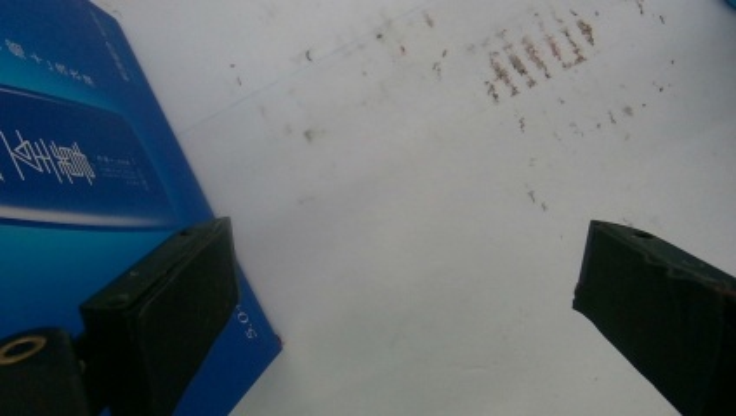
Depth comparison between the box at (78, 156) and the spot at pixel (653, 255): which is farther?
box at (78, 156)

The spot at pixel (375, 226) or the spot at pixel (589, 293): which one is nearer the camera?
spot at pixel (589, 293)

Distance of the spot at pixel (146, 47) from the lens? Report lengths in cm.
24.9

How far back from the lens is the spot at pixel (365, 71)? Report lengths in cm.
23.9

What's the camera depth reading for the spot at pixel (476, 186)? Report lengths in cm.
23.6

